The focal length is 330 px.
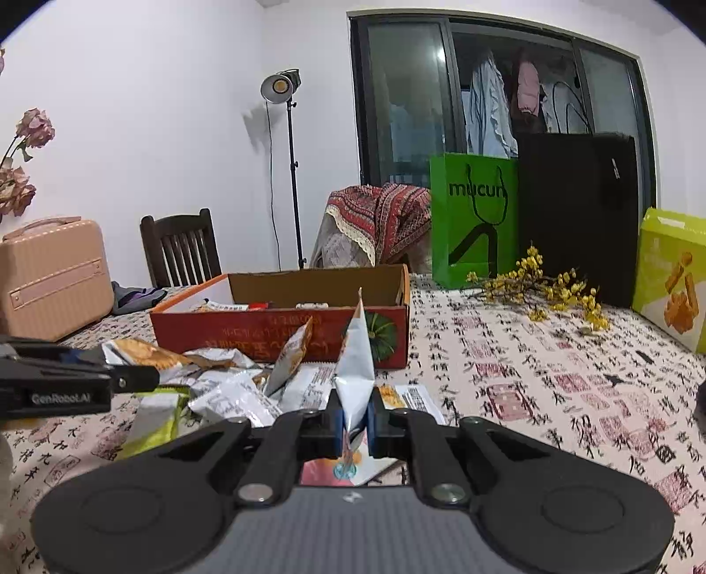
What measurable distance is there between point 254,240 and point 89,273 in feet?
4.30

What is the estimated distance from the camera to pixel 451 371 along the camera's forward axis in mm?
335

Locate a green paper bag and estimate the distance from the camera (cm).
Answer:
(474, 217), 58.6 cm

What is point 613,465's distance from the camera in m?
0.17

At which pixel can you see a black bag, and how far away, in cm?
[577,212], 48.4 cm

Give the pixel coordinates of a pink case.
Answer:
(49, 274)

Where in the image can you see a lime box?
[670,274]

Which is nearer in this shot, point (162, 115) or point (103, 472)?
point (103, 472)

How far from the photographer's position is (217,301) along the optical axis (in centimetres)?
54.1

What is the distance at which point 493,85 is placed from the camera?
6.532ft

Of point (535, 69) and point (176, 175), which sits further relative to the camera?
point (535, 69)

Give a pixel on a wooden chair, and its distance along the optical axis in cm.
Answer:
(181,247), 110.6 cm

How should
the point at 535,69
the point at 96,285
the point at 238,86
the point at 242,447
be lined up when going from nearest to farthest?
the point at 242,447 < the point at 96,285 < the point at 238,86 < the point at 535,69

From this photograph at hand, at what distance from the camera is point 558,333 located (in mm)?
402

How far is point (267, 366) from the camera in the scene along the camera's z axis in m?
0.36

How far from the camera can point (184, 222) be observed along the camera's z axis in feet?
3.67

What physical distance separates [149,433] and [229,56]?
1916 mm

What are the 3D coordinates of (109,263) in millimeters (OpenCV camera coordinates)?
(-738, -167, 780)

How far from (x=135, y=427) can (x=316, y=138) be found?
6.323ft

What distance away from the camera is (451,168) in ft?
1.81

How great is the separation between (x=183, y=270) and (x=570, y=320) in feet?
4.00

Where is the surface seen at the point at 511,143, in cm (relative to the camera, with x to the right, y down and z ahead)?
(126.0, -140.2, 214.2)
